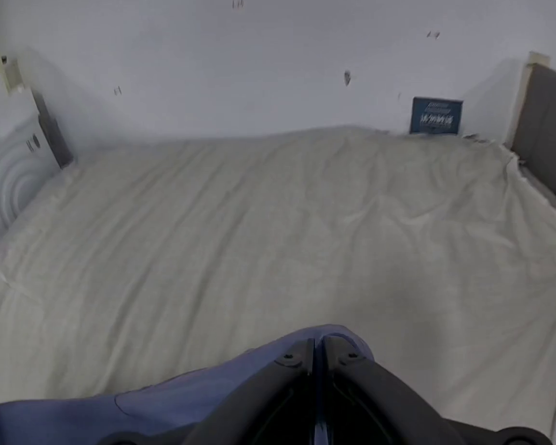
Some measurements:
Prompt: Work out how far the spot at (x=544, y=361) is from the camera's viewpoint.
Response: Roughly 0.231 m

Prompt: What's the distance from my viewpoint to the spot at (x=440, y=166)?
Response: Roughly 0.621 m

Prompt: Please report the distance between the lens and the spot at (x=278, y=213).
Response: Roughly 0.600 m

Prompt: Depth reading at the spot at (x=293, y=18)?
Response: Roughly 0.699 m

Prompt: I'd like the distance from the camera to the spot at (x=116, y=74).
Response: Roughly 0.959 m

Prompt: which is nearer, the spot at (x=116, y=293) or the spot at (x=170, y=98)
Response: The spot at (x=116, y=293)

